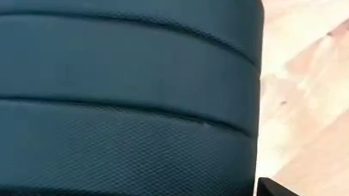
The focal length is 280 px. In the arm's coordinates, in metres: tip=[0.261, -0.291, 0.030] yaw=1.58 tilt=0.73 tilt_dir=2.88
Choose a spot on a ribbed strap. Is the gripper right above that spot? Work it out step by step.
Ribbed strap: pixel (116, 85)
Going straight down, the gripper lands at: (220, 188)
Gap right in the image: about -0.041 m
Gap up in the image: about 0.024 m
Image right, in the arm's axes = (cos(yaw), sin(yaw)) = (cos(1.58), sin(1.58)) = (-0.009, 1.000)
Image up, in the arm's axes = (-sin(yaw), cos(yaw)) = (-1.000, -0.009)
Move = gap right * image right + gap up * image up = -0.041 * (-0.009, 1.000) + 0.024 * (-1.000, -0.009) = (-0.024, -0.041) m
Goal = tip + move = (0.261, -0.291) + (-0.024, -0.041) = (0.237, -0.332) m
Length of the move = sqrt((-0.024)^2 + (-0.041)^2) = 0.048 m
Lined up (within 0.02 m)? 0.048 >= 0.02, so no
